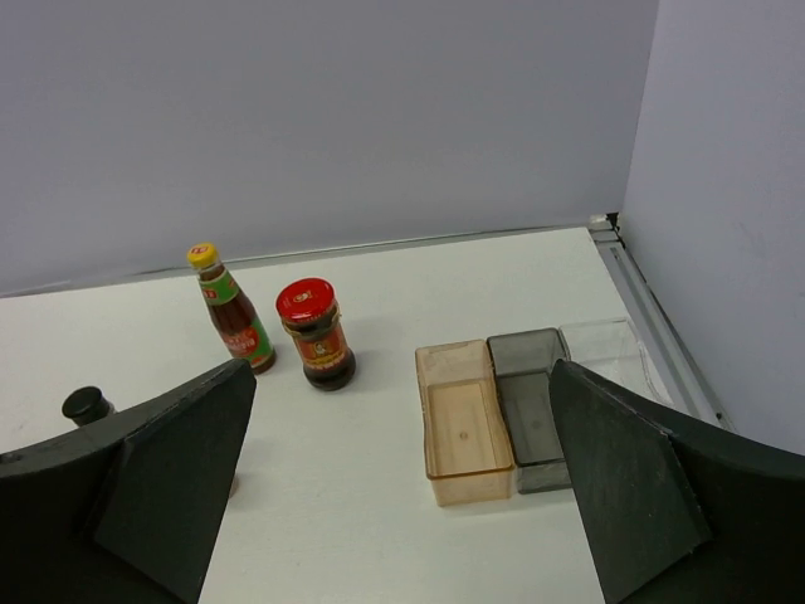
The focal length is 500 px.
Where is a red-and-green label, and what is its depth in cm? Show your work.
Location: (219, 290)
Edges: (204, 296), (234, 282)
Size in the image = √((234 - 204)² + (296 - 282)²) = 33 px
Real size ≈ 3.6 cm
Distance from the camera = focal length × real size / size in the image = 500 × 3.6 / 33 = 54.5 cm
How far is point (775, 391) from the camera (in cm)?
47.0
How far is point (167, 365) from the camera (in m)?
0.687
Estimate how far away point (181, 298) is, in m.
0.790
